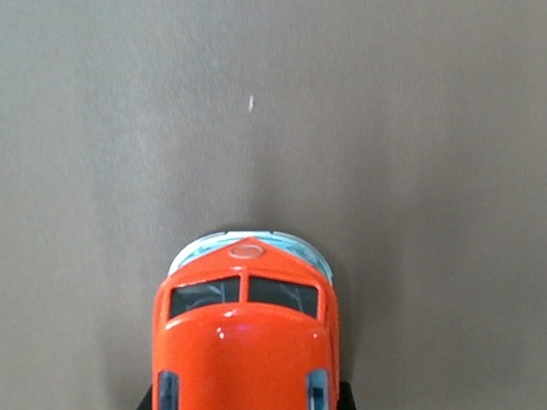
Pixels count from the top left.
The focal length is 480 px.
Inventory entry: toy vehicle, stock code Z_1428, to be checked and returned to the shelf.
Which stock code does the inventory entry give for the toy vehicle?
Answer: The stock code is Z_1428.
am i right that the point at pixel [245, 356] is further from camera than the spot at [102, 179]
Answer: No.
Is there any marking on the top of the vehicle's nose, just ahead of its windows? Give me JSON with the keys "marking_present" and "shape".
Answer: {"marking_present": true, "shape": "oval"}
distance from camera to the spot at [537, 250]?
Answer: Roughly 15.7 centimeters.
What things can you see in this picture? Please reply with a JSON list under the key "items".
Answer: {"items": ["toy vehicle", "plain flat surface", "tiny pale speck"]}
Depth estimate for the spot at [4, 102], please.
Answer: Roughly 15.5 centimeters.
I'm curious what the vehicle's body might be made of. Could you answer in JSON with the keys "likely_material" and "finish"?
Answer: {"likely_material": "painted metal or plastic", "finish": "glossy"}
If you measured from the camera, would the spot at [181, 302] or the spot at [289, 64] be closer?
Answer: The spot at [181, 302].
